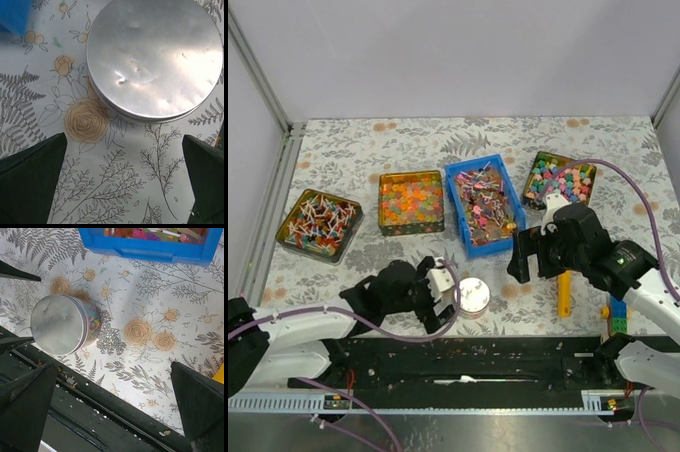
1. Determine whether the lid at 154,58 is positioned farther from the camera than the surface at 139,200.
No
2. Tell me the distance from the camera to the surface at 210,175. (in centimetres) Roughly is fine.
10 cm
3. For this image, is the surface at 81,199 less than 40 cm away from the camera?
Yes
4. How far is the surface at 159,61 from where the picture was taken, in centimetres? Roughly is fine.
12 cm
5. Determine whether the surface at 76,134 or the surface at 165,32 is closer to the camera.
The surface at 165,32
